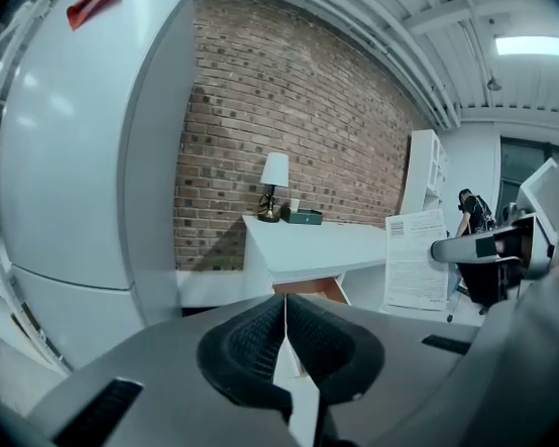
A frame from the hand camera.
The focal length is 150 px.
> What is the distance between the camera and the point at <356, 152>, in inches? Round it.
47 inches
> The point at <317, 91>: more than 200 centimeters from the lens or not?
No
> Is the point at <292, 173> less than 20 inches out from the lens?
No
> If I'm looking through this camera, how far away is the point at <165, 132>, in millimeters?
451 millimeters
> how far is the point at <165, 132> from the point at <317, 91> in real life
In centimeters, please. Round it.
107 centimeters
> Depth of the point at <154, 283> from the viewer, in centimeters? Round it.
46 centimeters
